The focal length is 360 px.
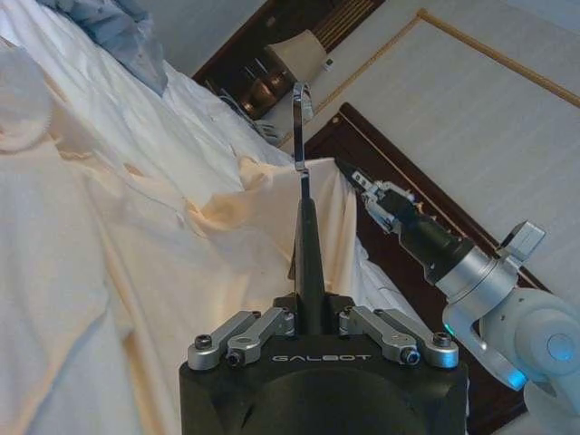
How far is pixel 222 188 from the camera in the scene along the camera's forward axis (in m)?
0.833

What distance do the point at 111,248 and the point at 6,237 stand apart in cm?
10.8

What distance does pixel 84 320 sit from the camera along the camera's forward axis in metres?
0.260

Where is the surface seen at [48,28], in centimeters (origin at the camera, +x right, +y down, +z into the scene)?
(-44.2, -35.2, 64.3)

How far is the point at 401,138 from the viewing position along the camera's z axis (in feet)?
7.318

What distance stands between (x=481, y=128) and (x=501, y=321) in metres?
1.953

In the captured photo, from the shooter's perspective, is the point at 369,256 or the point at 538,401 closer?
the point at 538,401

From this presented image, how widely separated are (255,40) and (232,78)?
423mm

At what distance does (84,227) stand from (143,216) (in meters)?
0.150

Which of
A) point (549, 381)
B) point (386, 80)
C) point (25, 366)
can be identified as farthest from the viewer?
point (386, 80)

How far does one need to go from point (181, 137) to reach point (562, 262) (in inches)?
68.20

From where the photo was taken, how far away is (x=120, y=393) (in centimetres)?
24.8

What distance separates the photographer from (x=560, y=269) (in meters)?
1.617

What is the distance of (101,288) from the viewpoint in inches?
11.50

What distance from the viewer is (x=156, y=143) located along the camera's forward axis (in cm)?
68.7

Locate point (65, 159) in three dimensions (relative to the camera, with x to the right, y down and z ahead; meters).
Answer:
(-0.261, -0.073, 0.408)

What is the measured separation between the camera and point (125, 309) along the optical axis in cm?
32.3

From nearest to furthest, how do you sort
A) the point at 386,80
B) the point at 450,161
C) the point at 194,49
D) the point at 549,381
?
1. the point at 549,381
2. the point at 450,161
3. the point at 386,80
4. the point at 194,49

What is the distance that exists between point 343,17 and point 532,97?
61.79 inches

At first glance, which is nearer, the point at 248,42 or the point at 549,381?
the point at 549,381

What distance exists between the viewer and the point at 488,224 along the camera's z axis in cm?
182.4

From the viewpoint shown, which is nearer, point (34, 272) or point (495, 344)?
point (34, 272)

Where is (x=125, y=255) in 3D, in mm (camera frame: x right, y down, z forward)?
(-180, 36, 386)
